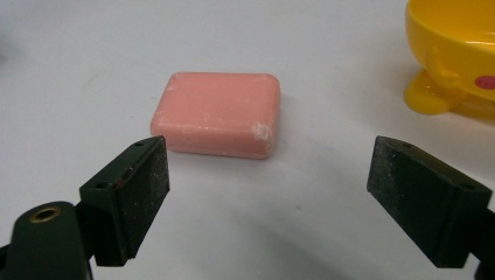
i need the depth for the soap bar at 217,115
No need to be exact. Answer in a sentence.
Answer:
I'd say 15cm.
I need the width of the soap bar at 217,115. No need to be exact. Tell me briefly.
Answer:
About 5cm, judging by the image.
how long is the soap bar at 217,115
No need to be exact. Answer in a sentence.
Answer:
That's around 8cm.
